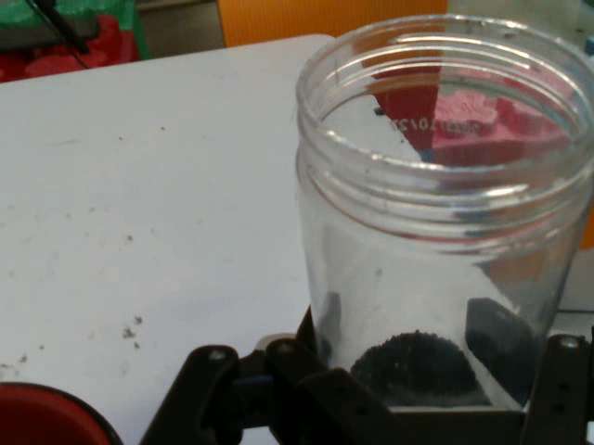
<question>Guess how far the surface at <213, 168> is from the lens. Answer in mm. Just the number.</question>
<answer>478</answer>
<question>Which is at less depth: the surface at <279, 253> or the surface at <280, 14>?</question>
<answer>surface at <279, 253></answer>
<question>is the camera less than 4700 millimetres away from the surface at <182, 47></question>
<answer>Yes.</answer>
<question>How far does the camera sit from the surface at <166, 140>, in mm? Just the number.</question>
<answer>521</answer>
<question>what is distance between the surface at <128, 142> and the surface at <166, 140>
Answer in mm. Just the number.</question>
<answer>36</answer>
